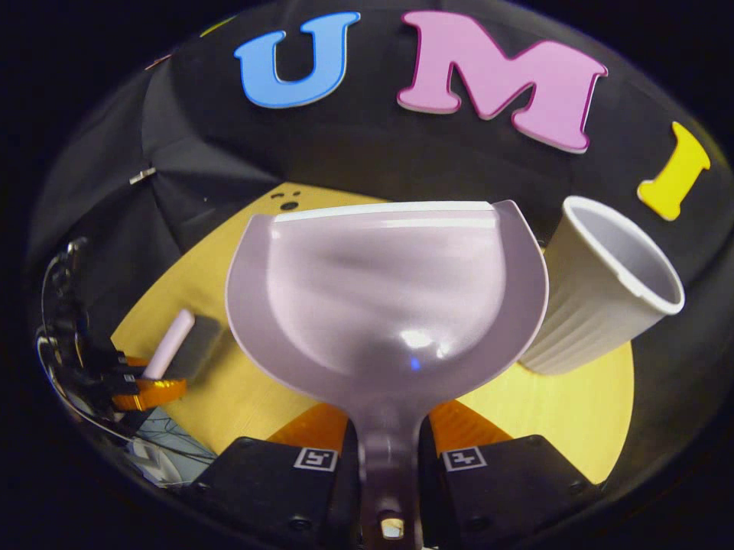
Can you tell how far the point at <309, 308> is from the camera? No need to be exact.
0.16 m.
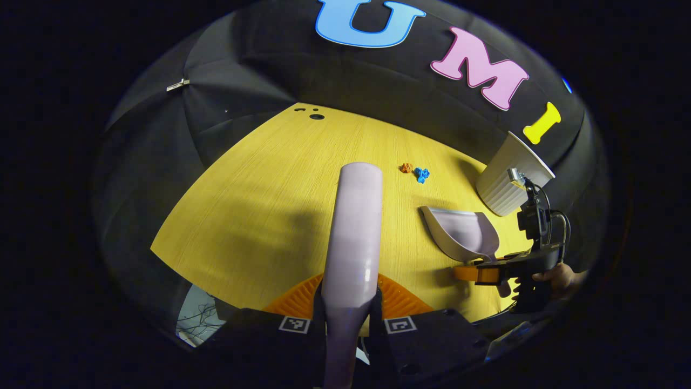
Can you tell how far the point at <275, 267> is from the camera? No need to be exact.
0.23 m.
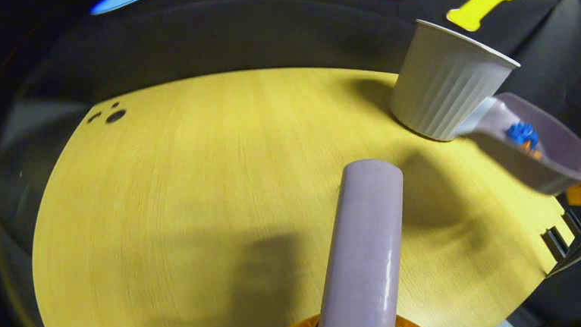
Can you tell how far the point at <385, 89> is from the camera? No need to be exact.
0.52 m.
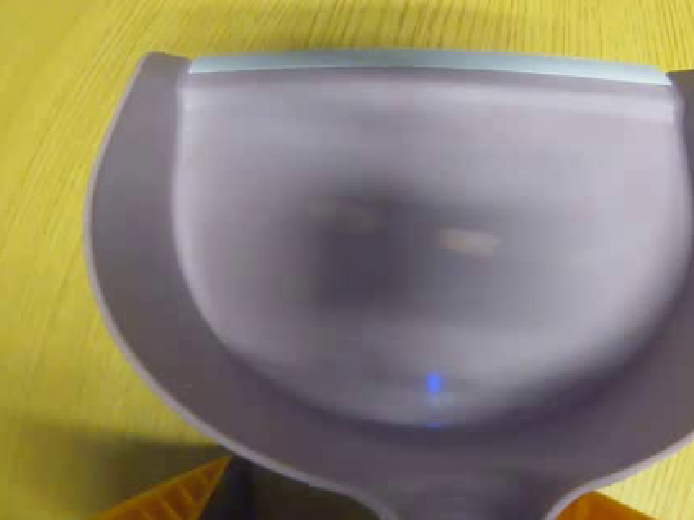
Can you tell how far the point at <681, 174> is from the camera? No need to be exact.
0.15 m.
